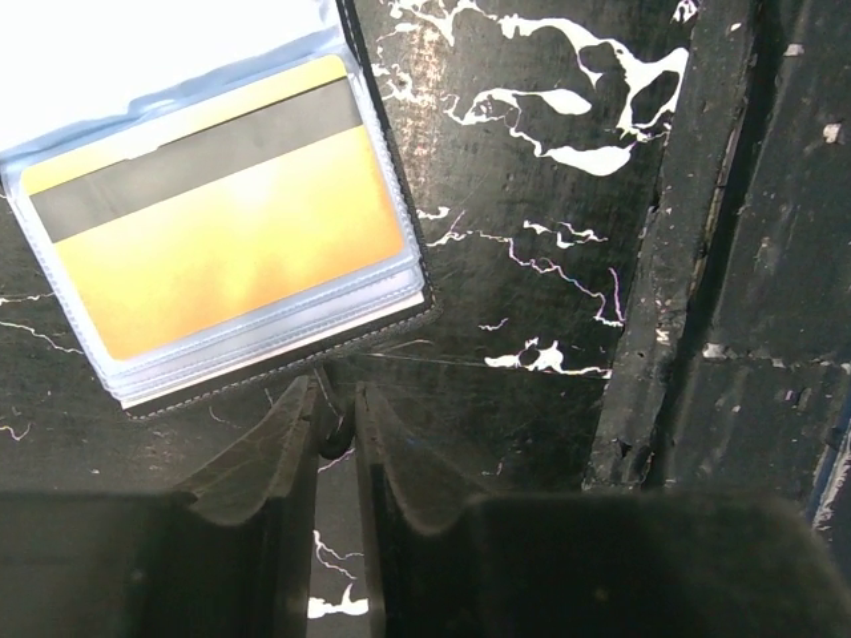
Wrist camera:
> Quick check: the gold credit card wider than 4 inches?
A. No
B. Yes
A
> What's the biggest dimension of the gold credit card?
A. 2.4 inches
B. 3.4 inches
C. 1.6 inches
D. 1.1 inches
B
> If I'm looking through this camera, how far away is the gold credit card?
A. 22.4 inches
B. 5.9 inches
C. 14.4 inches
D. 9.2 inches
B
